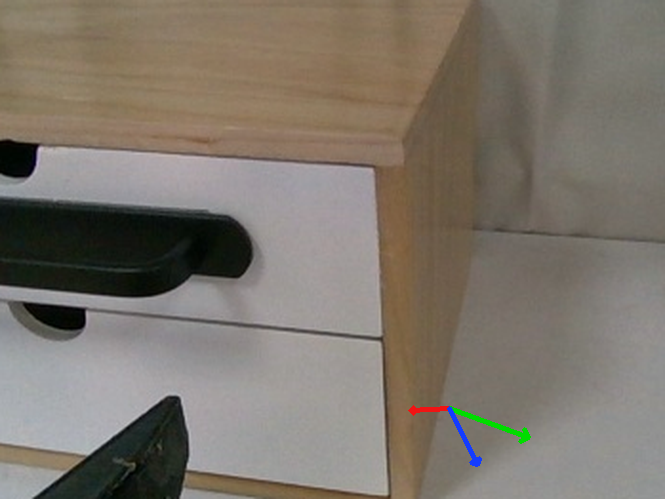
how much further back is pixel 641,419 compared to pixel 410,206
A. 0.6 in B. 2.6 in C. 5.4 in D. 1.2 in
C
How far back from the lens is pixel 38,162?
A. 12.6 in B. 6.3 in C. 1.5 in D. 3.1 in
A
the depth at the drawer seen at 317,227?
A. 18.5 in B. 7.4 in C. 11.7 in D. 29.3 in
C
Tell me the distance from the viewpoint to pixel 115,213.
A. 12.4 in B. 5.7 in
A
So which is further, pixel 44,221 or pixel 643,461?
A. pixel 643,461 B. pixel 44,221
A
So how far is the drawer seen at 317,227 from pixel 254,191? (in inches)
1.1 in
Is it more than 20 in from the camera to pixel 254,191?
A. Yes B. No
B
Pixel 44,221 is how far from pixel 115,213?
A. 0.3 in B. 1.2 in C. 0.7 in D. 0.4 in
B
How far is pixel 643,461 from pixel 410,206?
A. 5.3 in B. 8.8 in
B
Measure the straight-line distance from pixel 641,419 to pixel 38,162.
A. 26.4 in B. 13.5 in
B
